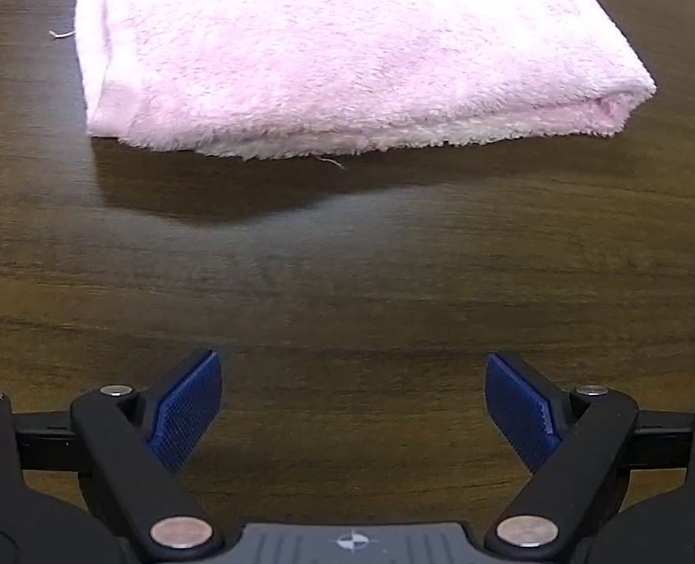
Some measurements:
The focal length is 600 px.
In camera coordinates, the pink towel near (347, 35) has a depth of 21.8 cm.
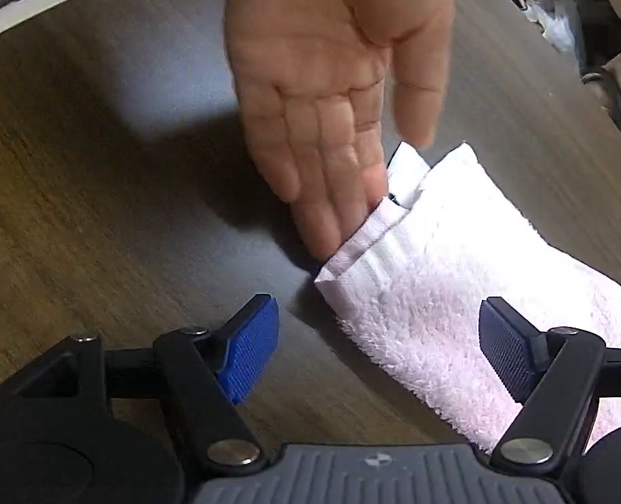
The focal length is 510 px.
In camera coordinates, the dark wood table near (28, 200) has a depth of 15.2 cm.
